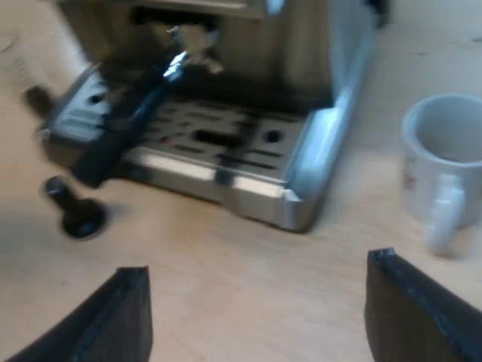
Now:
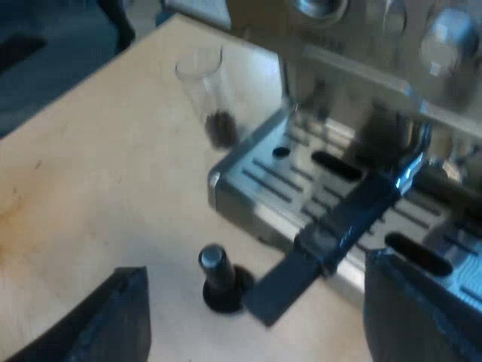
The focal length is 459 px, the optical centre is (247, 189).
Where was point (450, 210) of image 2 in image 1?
[234, 105]
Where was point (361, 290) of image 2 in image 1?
[182, 175]
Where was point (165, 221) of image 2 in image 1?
[12, 190]
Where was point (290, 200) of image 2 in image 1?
hidden
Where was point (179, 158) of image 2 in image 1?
[11, 137]
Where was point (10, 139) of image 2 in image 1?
out of view
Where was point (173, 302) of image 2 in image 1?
[38, 246]
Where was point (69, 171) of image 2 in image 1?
out of view
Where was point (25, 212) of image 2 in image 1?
out of view
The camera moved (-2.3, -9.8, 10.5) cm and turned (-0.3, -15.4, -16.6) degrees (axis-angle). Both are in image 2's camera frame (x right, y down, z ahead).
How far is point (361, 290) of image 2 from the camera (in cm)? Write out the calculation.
In image 1: (182, 175)
Lens distortion: small
With the camera's turn undone = (182, 175) rotated by (0.3, 15.4, 16.6) degrees = (311, 172)
Disparity in y = 172 - 290 = -118 px
Pixels from centre = 172 - 189 = -17 px
Depth = (focal length * move down - pixels from centre * move ahead) / disparity = (459 * (-9.8) - (-17) * 10.5) / (-118) = (-4498.2 - (-178.5)) / (-118) = -4319.7 / (-118) = 36.6 cm
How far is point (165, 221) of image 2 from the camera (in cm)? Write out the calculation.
In image 1: (12, 190)
Lens distortion: small
With the camera's turn undone = (12, 190) rotated by (0.3, 15.4, 16.6) degrees = (159, 143)
Disparity in y = 143 - 221 = -78 px
Pixels from centre = 143 - 189 = -46 px
Depth = (focal length * move down - pixels from centre * move ahead) / disparity = (459 * (-9.8) - (-46) * 10.5) / (-78) = (-4498.2 - (-483)) / (-78) = -4015.2 / (-78) = 51.5 cm
